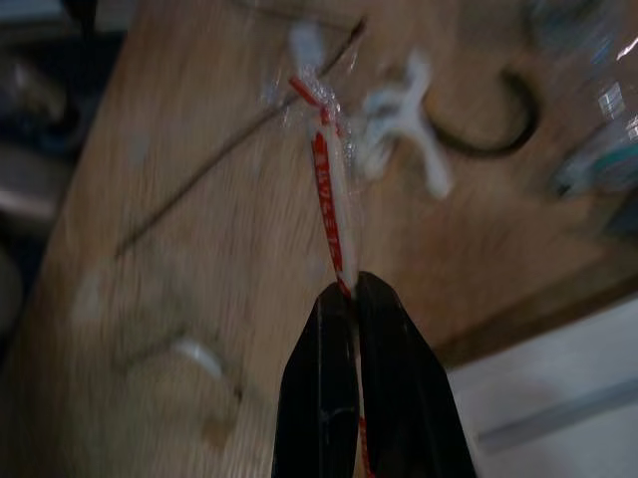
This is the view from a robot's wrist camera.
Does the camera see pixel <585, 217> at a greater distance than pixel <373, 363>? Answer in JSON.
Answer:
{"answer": true}
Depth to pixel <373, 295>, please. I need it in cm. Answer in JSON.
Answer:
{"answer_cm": 8.7}
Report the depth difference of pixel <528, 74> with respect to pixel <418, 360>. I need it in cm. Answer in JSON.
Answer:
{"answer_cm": 21.1}
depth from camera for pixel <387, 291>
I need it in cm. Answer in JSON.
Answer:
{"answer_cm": 8.9}
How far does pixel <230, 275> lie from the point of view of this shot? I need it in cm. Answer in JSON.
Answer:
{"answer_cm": 27.0}
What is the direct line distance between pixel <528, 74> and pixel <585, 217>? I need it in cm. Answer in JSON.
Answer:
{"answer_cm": 10.8}
